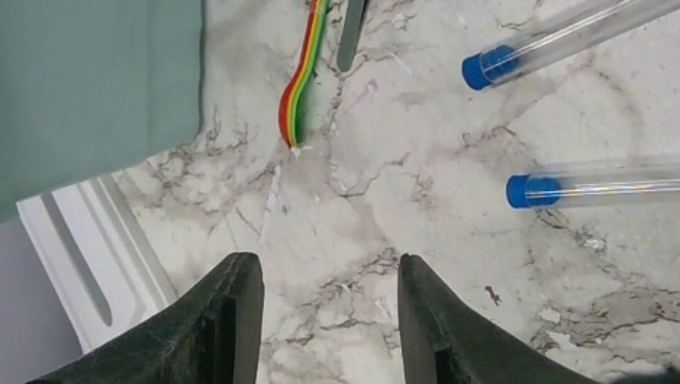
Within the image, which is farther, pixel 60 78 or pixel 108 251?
pixel 108 251

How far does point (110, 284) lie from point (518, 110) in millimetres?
420

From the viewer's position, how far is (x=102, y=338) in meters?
0.600

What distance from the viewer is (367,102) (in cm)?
29.1

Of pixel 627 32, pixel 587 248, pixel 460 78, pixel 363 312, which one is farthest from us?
pixel 363 312

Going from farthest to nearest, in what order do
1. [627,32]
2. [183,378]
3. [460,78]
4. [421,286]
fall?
[460,78]
[627,32]
[421,286]
[183,378]

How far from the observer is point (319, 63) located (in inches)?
12.10

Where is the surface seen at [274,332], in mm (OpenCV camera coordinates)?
(-41, 89, 399)

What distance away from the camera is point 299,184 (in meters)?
0.343

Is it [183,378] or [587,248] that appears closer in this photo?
[183,378]

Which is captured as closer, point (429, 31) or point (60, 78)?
point (429, 31)

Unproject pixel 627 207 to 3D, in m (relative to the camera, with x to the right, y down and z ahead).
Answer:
(0.098, 0.005, 0.212)

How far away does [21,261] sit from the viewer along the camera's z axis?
72.9 cm

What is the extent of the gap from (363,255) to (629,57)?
163 millimetres

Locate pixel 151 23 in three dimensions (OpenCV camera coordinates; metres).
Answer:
(-0.100, -0.090, 0.337)

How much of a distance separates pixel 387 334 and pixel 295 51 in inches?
5.94

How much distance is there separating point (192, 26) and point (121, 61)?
0.165ft

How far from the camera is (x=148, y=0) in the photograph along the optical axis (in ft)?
1.080

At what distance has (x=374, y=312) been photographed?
1.058 ft

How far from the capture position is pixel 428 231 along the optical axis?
0.282m

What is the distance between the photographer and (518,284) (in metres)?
0.253

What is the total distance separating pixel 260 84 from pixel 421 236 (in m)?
0.129

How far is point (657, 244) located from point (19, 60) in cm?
27.3
